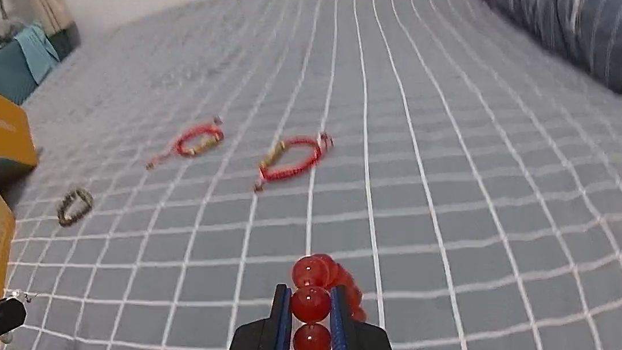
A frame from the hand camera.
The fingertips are 8.4 cm off the bed.
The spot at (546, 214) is 0.0 cm above the bed.
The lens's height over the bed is 19.8 cm.
